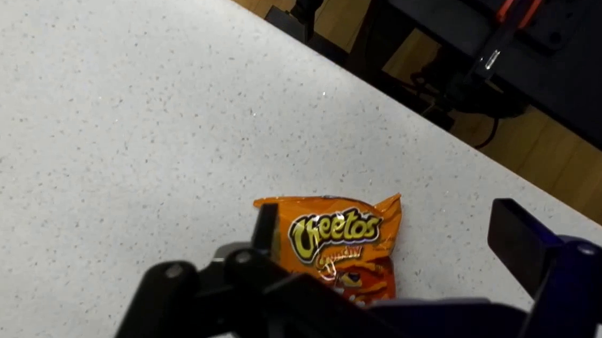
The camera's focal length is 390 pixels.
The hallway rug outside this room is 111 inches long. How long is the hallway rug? 111 inches.
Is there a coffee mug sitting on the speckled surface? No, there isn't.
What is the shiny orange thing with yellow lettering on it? It's a bag of Cheetos.
Compute the depth of the snack bag seen at column 340, row 240 in camera coordinates. Give it in inches. 11.3 inches
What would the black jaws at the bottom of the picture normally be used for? They are used for gripping and picking up objects.
